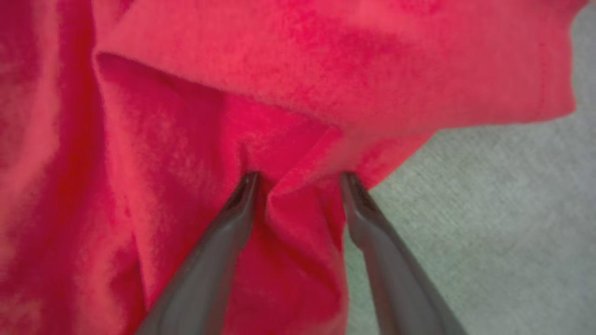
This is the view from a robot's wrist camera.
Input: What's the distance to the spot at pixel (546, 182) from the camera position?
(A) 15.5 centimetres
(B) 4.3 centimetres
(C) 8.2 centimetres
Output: C
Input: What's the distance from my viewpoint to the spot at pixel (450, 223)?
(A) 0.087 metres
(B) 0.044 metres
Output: A
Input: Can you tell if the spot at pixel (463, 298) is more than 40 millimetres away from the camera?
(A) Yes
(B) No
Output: A
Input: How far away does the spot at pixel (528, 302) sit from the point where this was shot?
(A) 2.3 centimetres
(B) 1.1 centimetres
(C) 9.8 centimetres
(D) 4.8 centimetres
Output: C
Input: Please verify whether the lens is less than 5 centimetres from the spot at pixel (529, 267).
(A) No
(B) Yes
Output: A
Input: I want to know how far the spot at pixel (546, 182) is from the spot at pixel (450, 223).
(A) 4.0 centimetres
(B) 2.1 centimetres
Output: A
